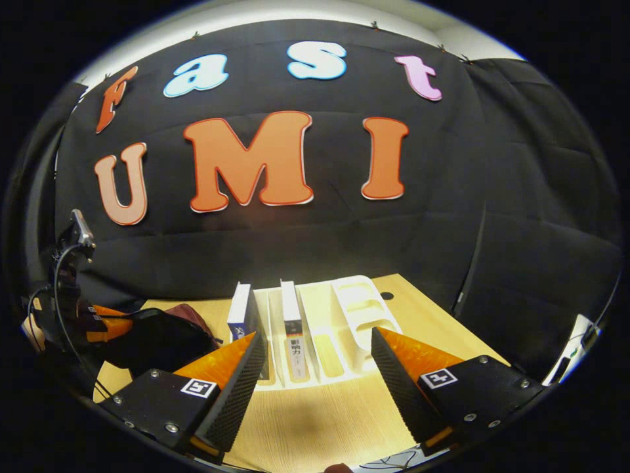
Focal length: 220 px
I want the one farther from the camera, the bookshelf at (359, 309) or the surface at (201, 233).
Looks like the surface at (201, 233).
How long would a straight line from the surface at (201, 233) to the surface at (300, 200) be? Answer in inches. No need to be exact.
13 in or so.
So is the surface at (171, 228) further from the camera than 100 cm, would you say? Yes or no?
no
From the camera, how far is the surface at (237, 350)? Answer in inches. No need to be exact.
It's about 4 in away.
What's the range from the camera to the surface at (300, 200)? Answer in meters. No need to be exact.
The camera is 0.59 m from the surface at (300, 200).
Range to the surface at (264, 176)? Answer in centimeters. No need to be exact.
It's roughly 54 cm from the lens.
